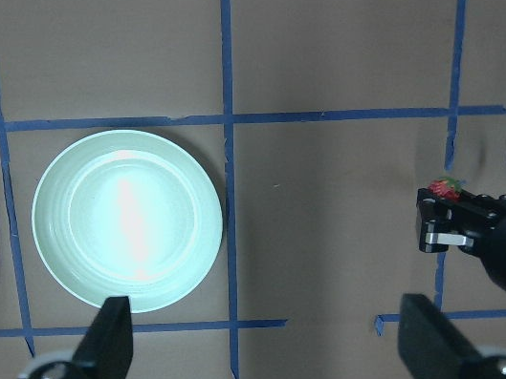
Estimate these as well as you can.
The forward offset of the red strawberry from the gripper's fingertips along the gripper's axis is 27.0cm.
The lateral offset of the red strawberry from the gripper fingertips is 18.4cm to the right.
